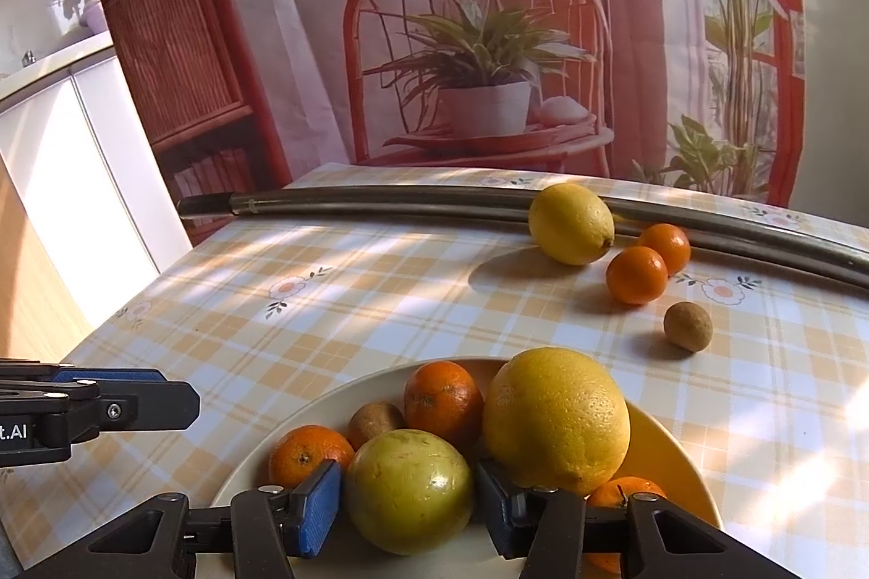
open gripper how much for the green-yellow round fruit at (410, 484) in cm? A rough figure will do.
4
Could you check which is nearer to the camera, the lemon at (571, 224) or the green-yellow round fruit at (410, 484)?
green-yellow round fruit
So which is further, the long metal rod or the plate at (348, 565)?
long metal rod
